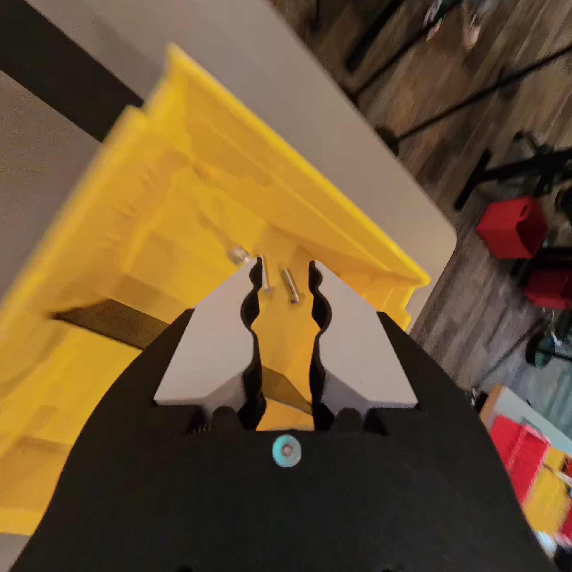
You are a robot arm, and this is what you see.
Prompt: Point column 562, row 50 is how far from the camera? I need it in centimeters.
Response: About 81.3 centimeters

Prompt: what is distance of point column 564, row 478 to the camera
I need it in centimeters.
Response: About 117.8 centimeters

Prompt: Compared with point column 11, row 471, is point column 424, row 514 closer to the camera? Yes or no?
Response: Yes

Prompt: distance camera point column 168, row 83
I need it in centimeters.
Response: About 11.7 centimeters

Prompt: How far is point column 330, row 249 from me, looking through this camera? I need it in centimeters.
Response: About 22.5 centimeters

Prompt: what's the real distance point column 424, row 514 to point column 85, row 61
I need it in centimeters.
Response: About 29.9 centimeters

